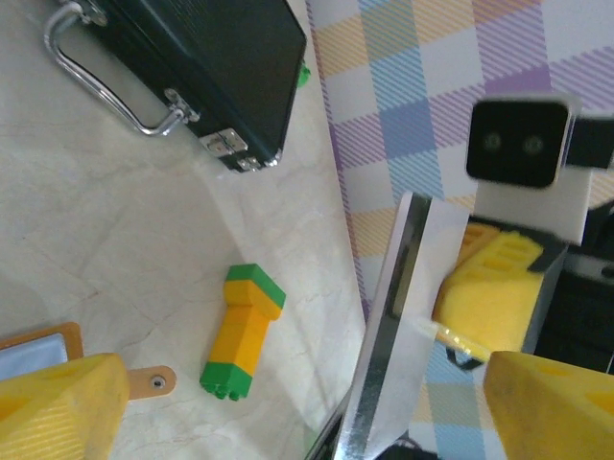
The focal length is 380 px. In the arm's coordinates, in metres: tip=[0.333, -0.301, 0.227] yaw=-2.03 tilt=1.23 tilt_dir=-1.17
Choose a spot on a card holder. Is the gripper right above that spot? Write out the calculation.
Card holder: pixel (36, 347)
Spot straight below the gripper: left of the image
Error right in the image ≈ 0.039 m
Error up in the image ≈ 0.012 m
Image right, in the arm's axes = (cos(yaw), sin(yaw)) = (cos(-2.03), sin(-2.03)) = (-0.443, -0.896)
Image up, in the arm's axes = (-sin(yaw), cos(yaw)) = (0.896, -0.443)
Move = error right × image right + error up × image up = 0.039 × (-0.443, -0.896) + 0.012 × (0.896, -0.443) = (-0.007, -0.040) m
Target = tip + move = (0.333, -0.301) + (-0.007, -0.040) = (0.326, -0.341) m
Length of the move = √((-0.007)² + (-0.040)²) = 0.041 m
Lined up (within 0.02 m)? 0.041 ≥ 0.02, so no
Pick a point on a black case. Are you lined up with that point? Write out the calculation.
Black case: pixel (192, 57)
Spot straight below the gripper: left of the image
Error right in the image ≈ 0.070 m
Error up in the image ≈ 0.221 m
Image right, in the arm's axes = (cos(yaw), sin(yaw)) = (cos(-2.03), sin(-2.03)) = (-0.443, -0.896)
Image up, in the arm's axes = (-sin(yaw), cos(yaw)) = (0.896, -0.443)
Move = error right × image right + error up × image up = 0.070 × (-0.443, -0.896) + 0.221 × (0.896, -0.443) = (0.167, -0.161) m
Target = tip + move = (0.333, -0.301) + (0.167, -0.161) = (0.500, -0.462) m
Length of the move = √(0.167² + (-0.161)²) = 0.232 m
Lined up (within 0.02 m)? 0.232 ≥ 0.02, so no
